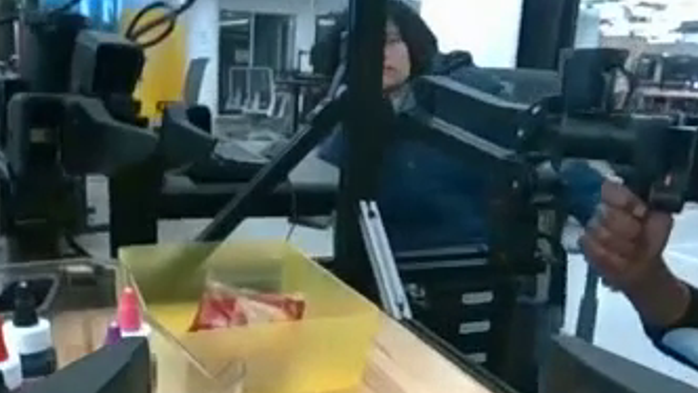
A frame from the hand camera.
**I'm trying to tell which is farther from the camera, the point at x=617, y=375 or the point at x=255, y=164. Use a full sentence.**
Between the point at x=617, y=375 and the point at x=255, y=164, the one lying at greater depth is the point at x=255, y=164.

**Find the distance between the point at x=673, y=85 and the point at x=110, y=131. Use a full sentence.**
The Euclidean distance from the point at x=673, y=85 to the point at x=110, y=131 measures 476.1 cm.

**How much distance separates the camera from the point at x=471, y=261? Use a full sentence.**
The point at x=471, y=261 appears at a camera distance of 88.2 cm.

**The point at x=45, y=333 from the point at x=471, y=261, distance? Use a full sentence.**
Measured in 3D, the distance from the point at x=45, y=333 to the point at x=471, y=261 is 59.6 cm.

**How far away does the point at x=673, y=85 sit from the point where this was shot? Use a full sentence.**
The depth of the point at x=673, y=85 is 463.9 cm.

